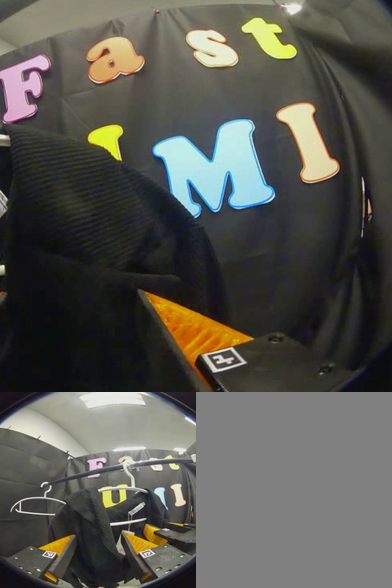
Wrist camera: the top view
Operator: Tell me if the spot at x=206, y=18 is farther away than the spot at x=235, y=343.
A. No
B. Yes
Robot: B. Yes
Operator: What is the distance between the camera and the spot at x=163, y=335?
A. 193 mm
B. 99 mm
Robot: B. 99 mm
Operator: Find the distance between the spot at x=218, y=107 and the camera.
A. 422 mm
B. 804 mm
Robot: B. 804 mm
